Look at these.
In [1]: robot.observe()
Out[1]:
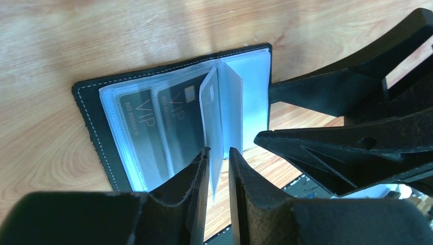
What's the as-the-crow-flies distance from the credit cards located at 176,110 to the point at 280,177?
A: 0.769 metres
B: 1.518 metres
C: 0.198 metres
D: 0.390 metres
C: 0.198 metres

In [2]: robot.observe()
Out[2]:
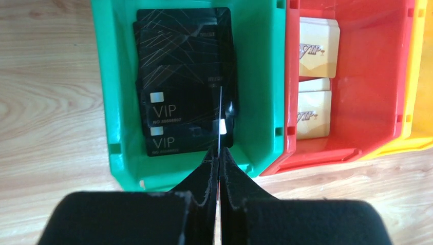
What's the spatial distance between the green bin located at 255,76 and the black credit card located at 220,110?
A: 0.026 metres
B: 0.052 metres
B: 0.052 metres

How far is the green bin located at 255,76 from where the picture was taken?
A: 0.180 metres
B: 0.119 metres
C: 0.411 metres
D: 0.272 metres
A: 0.180 metres

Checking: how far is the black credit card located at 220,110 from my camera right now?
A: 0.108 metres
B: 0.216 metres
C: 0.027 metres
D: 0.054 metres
B: 0.216 metres

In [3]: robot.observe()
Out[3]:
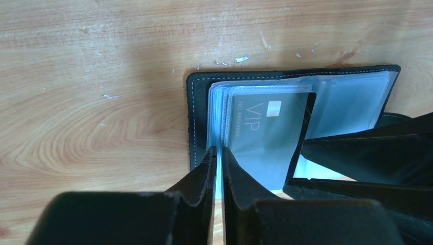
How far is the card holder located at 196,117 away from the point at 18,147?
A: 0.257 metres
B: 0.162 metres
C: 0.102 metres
C: 0.102 metres

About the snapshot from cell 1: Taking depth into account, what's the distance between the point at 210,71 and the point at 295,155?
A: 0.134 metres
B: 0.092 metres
B: 0.092 metres

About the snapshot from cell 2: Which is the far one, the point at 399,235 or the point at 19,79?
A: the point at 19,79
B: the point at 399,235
B: the point at 399,235

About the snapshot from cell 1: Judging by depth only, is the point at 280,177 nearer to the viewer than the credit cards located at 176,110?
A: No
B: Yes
A: No

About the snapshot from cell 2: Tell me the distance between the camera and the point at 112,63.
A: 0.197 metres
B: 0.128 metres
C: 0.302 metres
B: 0.128 metres

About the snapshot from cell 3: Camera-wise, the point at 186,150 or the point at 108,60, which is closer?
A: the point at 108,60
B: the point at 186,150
A: the point at 108,60

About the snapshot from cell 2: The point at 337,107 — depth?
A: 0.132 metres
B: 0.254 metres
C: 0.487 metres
B: 0.254 metres

